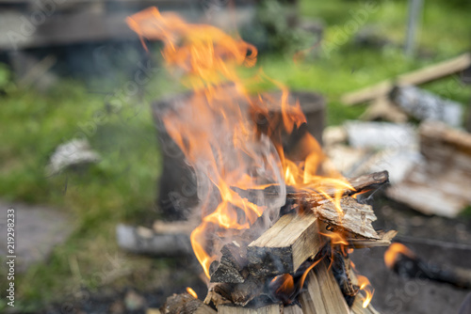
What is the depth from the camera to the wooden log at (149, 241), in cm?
220.1
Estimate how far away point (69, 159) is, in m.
2.48
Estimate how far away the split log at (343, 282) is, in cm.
134.5
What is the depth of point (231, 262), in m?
1.17
